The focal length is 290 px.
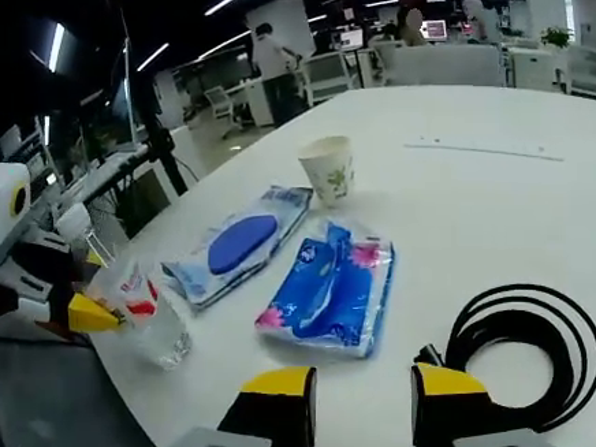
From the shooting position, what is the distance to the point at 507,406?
0.123 m

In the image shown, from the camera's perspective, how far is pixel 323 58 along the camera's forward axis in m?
2.670

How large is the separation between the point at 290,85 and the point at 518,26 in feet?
14.514

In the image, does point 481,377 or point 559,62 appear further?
point 559,62

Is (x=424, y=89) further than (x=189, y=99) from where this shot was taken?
No

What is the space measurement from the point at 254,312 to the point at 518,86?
317.1 centimetres

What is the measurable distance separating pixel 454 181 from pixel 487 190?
2.01 inches

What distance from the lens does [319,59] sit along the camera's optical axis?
2.701m

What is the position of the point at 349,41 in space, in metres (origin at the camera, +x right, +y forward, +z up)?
(0.529, 3.080, 2.299)

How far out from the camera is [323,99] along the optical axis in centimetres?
293.2

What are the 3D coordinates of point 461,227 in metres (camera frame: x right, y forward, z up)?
(0.175, 0.277, -0.003)

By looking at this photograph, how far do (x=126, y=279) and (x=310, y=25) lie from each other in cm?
612.3

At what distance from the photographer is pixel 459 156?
40.2cm

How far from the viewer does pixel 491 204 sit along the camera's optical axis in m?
0.289

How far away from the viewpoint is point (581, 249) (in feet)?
0.605

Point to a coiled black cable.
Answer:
(526, 356)

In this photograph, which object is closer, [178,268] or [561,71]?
[178,268]

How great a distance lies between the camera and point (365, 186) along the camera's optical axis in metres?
0.409
